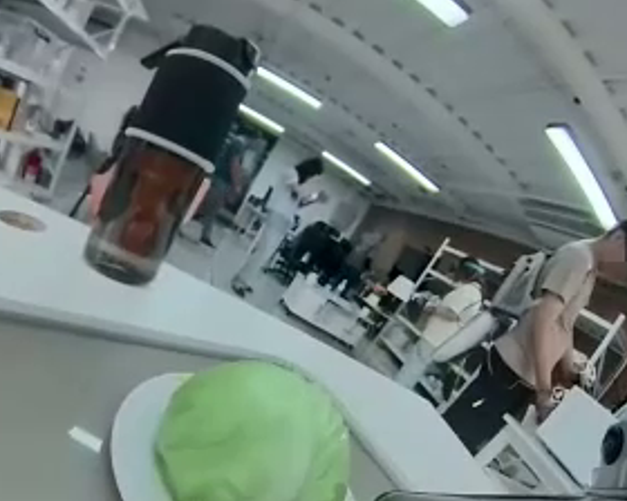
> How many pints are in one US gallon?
There are eight pints in one US gallon.
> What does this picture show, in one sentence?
It shows a tilted view of a busy indoor workspace, with a bottle and a bright green rounded object in the foreground and people and shelves behind.
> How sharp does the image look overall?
Slightly blurry and low-resolution
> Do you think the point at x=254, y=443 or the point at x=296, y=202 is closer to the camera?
the point at x=254, y=443
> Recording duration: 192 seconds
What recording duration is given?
The recording duration given is 192 seconds.
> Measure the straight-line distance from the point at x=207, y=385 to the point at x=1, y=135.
2.3 m
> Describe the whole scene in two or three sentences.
The view is tilted and shows a white tabletop with a dark-topped, see-through brown bottle and a rounded bright green object beside a white edge. Behind it is a busy workspace with people standing, white shelving and cluttered tables. Long bright lights run across the pale ceiling.
